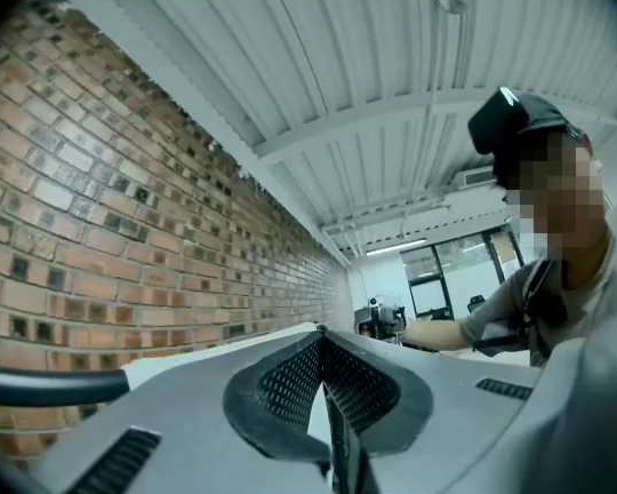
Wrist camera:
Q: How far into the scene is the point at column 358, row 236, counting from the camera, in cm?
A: Approximately 296 cm.
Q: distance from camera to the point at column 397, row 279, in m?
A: Approximately 3.54 m.
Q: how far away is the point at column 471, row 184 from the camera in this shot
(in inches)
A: Maybe 58 in.
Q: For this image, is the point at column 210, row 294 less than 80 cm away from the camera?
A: yes
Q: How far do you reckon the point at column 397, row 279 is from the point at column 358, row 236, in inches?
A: Straight line: 61 in.
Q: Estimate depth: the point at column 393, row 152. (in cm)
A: Roughly 149 cm from the viewpoint.
